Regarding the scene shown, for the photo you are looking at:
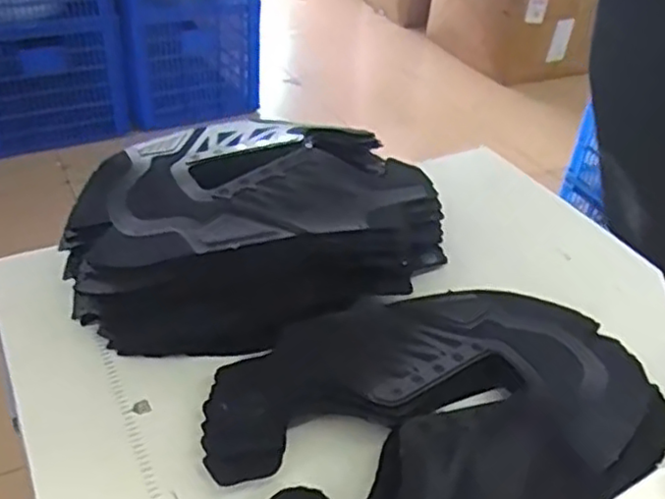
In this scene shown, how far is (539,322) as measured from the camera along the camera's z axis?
52.7cm

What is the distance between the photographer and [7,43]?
214.1 centimetres

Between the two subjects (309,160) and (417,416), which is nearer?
(417,416)

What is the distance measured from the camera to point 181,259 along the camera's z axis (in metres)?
0.48

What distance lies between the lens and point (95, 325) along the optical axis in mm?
515

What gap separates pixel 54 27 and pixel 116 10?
20.8cm

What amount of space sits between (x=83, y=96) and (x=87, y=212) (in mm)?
1975

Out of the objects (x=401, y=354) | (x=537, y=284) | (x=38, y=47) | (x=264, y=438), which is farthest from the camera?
(x=38, y=47)

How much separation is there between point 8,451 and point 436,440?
1.13 meters

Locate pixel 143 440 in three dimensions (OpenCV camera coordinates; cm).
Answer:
(-12.6, 12.7, 45.1)

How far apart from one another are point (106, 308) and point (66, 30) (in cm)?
199.6

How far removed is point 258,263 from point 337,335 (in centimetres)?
7.8

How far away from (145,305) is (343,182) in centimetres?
19.0

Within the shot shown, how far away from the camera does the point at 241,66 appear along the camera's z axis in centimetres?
268.1

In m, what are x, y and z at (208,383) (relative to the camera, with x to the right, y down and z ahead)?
(-0.087, 0.094, 0.474)

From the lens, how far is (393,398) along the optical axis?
0.46m

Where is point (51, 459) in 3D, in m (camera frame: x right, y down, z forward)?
(-0.193, 0.144, 0.464)

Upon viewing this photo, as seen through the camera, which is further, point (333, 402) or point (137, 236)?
point (137, 236)

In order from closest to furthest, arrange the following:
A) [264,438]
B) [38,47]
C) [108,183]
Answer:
[264,438] → [108,183] → [38,47]

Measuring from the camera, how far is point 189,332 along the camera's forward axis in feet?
1.63

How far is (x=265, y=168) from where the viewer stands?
555 millimetres

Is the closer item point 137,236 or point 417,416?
point 417,416

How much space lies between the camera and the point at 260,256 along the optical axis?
493mm
